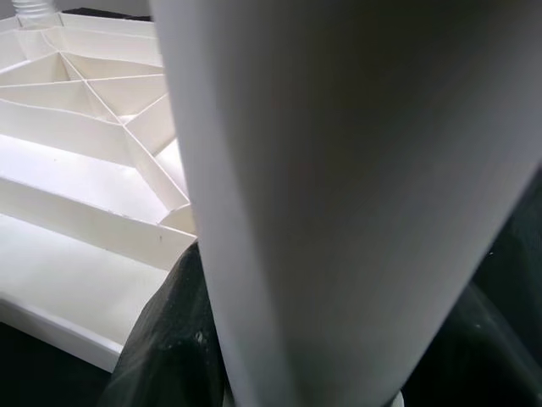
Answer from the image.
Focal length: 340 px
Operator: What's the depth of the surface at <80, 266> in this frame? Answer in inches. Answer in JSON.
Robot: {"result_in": 6.4}
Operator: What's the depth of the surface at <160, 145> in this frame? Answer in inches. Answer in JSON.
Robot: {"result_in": 9.9}
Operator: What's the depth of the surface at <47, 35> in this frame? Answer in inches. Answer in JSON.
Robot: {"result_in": 15.8}
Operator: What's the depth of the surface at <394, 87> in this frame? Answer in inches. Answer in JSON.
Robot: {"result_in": 1.6}
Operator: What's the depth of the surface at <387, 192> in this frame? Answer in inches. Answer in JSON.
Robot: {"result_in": 1.9}
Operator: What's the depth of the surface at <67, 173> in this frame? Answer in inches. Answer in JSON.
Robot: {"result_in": 9.0}
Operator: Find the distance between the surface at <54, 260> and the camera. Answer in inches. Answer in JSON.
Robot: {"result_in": 6.5}
